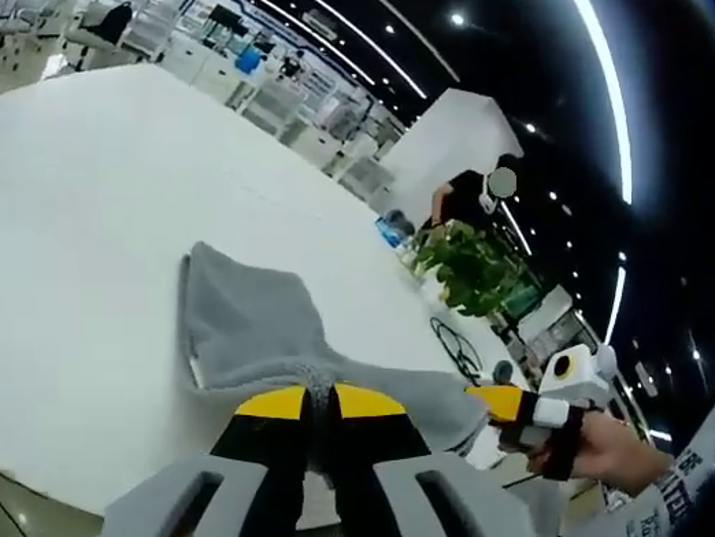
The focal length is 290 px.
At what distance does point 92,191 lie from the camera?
0.735ft

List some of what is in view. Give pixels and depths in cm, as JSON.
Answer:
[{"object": "grey towel", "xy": [248, 326], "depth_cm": 28.5}]

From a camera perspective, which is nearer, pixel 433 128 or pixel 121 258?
pixel 121 258

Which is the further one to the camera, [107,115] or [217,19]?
[217,19]

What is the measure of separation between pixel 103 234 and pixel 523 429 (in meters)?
0.434

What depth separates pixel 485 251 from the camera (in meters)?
0.844

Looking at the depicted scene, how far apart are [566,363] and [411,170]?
3607 mm

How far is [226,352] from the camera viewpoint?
0.239 m

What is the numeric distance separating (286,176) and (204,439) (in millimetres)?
738

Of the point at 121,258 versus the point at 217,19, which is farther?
the point at 217,19

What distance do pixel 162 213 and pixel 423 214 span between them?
3.343 m

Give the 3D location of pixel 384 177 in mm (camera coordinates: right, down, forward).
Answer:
(314, -1033, 3197)

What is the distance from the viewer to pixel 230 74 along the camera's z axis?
6.690 feet

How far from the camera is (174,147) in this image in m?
0.438

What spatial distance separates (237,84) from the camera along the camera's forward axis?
2.117 metres

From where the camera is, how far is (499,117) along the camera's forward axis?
321.2cm

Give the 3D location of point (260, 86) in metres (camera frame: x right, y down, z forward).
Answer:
(-0.903, -1.748, 2.290)

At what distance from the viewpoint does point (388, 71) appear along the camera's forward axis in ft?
16.156
